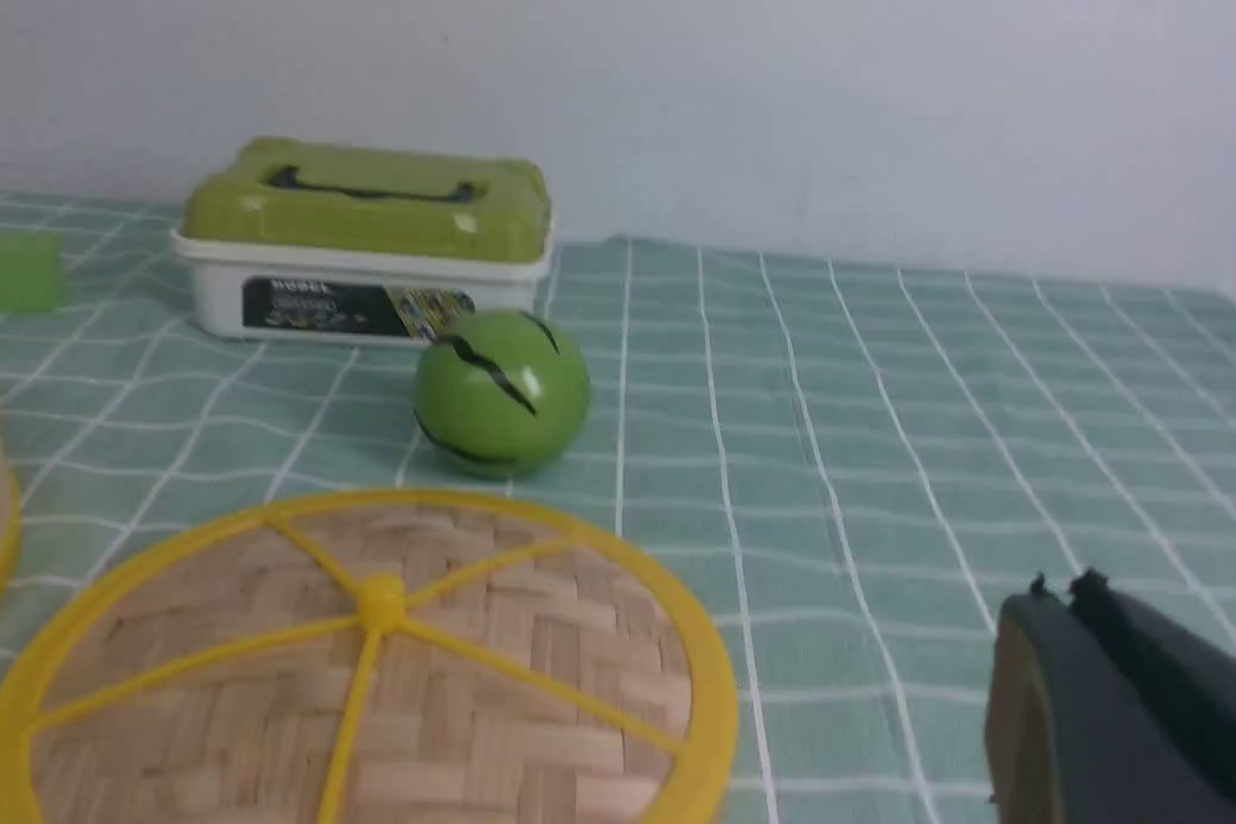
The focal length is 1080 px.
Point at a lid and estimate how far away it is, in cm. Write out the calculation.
Location: (304, 194)
Endpoints: (199, 186), (550, 212)
Span in the image = sqrt((550 - 199)^2 + (212 - 186)^2) = 352 px
Real span ≈ 18.3 cm
Distance = focal length * real span / span in the image = 1080 * 18.3 / 352 = 56.1 cm
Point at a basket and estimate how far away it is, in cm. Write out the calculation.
Location: (395, 654)
Endpoints: (20, 657), (727, 657)
Span in the image = 727 - 20 = 707 px
Real span ≈ 22.6 cm
Distance = focal length * real span / span in the image = 1080 * 22.6 / 707 = 34.5 cm
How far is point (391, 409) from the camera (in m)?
0.539
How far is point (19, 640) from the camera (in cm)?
37.8
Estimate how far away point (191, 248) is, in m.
0.562
